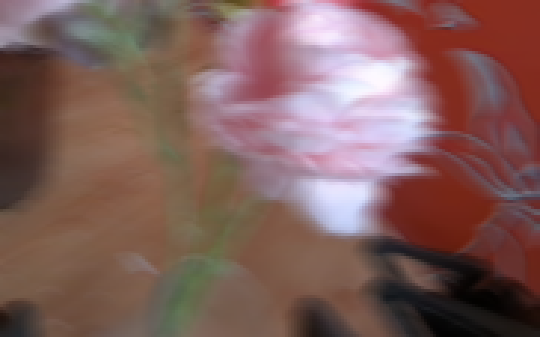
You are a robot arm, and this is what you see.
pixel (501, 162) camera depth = 661 mm
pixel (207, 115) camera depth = 132 mm
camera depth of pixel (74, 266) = 376 mm
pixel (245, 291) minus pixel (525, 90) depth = -368 mm
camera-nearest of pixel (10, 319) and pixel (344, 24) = Pixel (10, 319)
